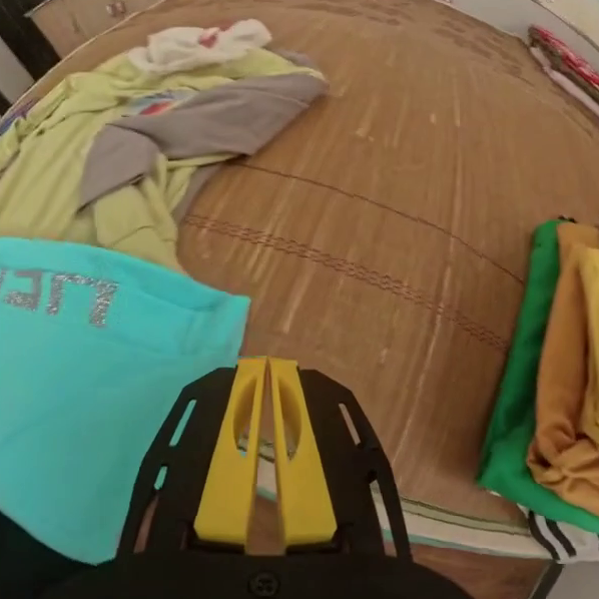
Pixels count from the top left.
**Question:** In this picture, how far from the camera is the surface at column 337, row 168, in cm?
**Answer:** About 34.5 cm from the camera.

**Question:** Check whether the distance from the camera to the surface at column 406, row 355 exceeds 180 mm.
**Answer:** Yes

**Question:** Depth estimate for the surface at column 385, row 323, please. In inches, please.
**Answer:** It's 10.8 in away.

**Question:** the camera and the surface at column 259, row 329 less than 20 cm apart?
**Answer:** No

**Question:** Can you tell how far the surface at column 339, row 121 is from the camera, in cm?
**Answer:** Roughly 38.7 cm from the viewpoint.

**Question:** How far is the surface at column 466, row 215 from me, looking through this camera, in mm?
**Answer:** Close to 337 mm.

